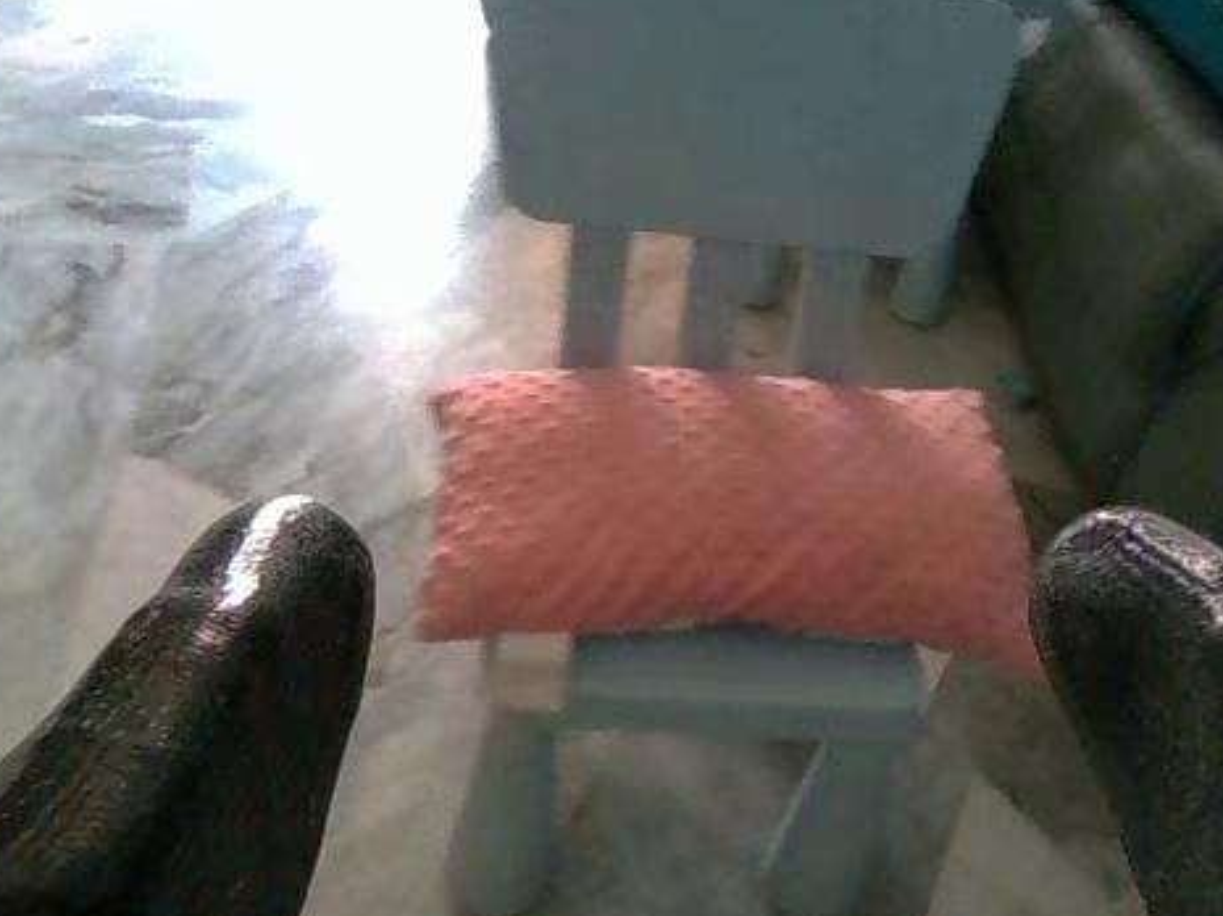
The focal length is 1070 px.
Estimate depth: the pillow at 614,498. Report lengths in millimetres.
714 mm.
